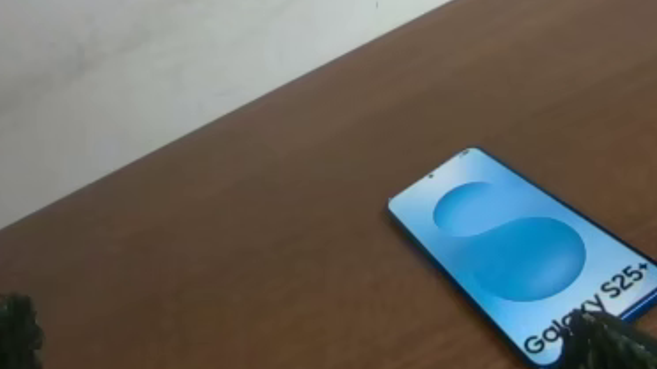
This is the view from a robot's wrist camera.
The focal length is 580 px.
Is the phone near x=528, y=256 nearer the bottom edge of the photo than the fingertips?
no
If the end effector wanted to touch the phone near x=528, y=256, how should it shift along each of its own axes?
right 11.2 cm, down 11.4 cm and forward 16.7 cm
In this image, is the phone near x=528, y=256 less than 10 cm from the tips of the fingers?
no
